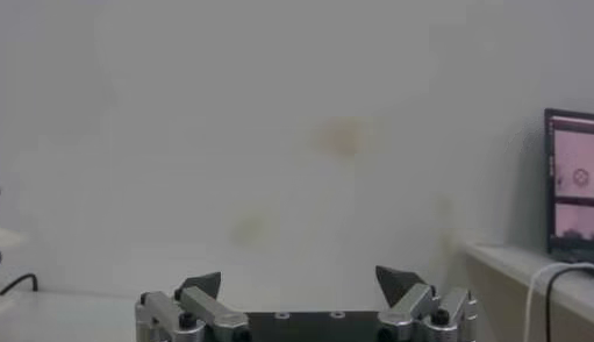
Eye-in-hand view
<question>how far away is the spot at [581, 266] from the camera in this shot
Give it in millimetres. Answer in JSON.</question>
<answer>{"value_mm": 544}</answer>
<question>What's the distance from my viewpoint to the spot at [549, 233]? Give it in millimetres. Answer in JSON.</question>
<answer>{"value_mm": 647}</answer>
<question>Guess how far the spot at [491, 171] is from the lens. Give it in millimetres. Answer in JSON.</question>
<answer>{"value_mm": 725}</answer>
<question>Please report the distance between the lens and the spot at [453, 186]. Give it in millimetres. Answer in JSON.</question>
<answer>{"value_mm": 718}</answer>
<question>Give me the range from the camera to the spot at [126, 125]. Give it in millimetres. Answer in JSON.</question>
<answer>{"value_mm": 660}</answer>
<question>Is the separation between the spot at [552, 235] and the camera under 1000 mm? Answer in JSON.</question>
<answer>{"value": true}</answer>
